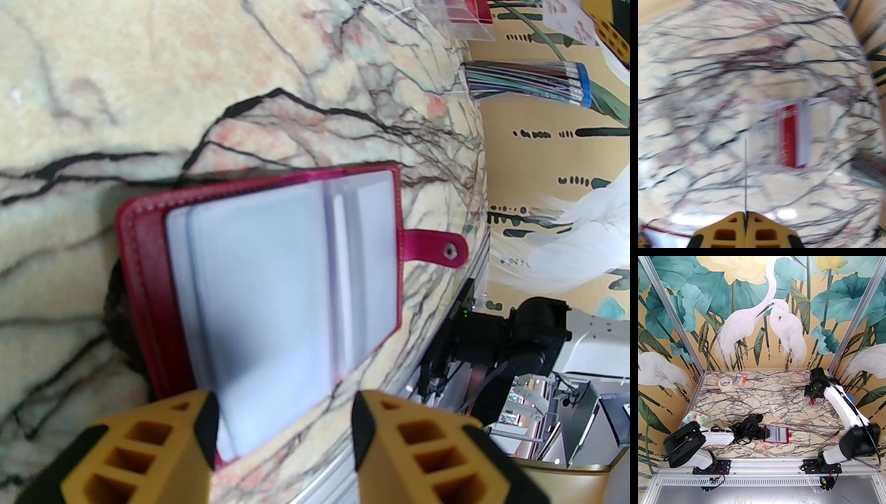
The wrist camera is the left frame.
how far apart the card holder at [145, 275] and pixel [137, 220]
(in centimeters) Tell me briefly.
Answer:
Between the card holder at [145, 275] and pixel [137, 220], the distance is 1.4 centimeters.
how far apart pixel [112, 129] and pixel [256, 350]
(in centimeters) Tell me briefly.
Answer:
Between pixel [112, 129] and pixel [256, 350], the distance is 8.0 centimeters.
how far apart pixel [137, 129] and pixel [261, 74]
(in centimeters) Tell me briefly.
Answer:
Between pixel [137, 129] and pixel [261, 74], the distance is 5.1 centimeters.
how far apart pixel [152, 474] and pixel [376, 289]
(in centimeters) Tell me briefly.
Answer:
Between pixel [152, 474] and pixel [376, 289], the distance is 13.8 centimeters.
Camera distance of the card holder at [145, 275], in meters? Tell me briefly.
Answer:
From the lens, the card holder at [145, 275] is about 0.075 meters away.
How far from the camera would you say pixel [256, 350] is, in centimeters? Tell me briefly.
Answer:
From the viewpoint of this photo, pixel [256, 350] is 10.4 centimeters away.
